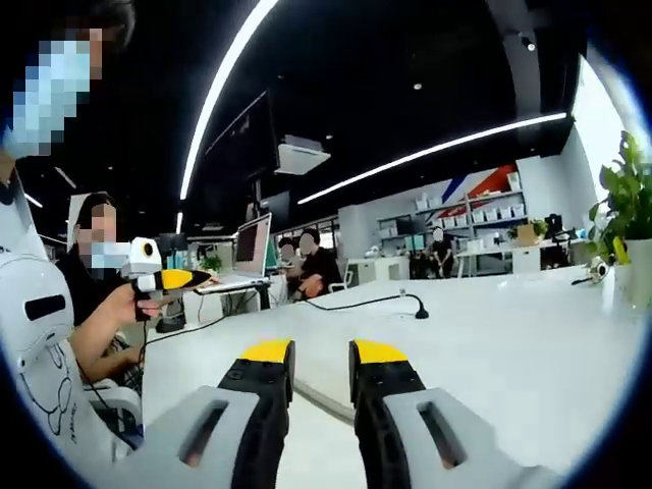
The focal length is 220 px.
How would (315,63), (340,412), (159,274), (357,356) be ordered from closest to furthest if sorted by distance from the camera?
(357,356), (340,412), (159,274), (315,63)

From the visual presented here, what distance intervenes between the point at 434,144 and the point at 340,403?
4058mm

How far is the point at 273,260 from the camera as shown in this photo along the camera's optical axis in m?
2.010

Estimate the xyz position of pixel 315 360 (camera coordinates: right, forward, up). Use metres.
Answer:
(-0.015, 0.348, -0.211)

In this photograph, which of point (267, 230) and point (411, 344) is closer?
point (411, 344)

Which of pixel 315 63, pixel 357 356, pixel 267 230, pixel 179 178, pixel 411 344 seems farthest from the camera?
pixel 179 178

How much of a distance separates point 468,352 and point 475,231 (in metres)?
4.640

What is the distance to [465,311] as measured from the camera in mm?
455

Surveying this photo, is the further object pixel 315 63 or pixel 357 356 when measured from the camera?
pixel 315 63

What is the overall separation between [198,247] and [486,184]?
6801 mm

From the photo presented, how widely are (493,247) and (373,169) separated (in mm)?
2706

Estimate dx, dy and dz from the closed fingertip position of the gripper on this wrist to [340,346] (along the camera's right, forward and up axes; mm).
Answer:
(23, 269, -153)

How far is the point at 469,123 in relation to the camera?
2.491 metres

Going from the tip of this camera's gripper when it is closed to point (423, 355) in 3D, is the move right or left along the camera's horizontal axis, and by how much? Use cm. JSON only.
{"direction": "right", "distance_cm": 15.8}

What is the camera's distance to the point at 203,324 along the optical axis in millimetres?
587

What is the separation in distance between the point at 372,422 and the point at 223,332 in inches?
23.01

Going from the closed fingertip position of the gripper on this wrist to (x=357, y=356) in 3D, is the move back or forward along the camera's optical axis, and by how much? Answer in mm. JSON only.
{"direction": "back", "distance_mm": 37}

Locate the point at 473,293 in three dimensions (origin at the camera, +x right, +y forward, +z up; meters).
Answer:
(0.507, 0.587, -0.171)

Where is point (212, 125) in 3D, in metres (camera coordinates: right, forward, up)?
(-1.483, 2.273, 1.571)

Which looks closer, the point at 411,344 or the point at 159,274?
the point at 159,274

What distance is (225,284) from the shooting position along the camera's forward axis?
2.196ft

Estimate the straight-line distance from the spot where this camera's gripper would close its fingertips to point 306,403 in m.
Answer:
0.178

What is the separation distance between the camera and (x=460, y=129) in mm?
2698

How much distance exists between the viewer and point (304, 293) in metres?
2.040

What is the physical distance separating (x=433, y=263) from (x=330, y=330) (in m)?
3.855

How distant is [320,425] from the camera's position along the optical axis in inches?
6.84

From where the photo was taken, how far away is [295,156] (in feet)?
10.412
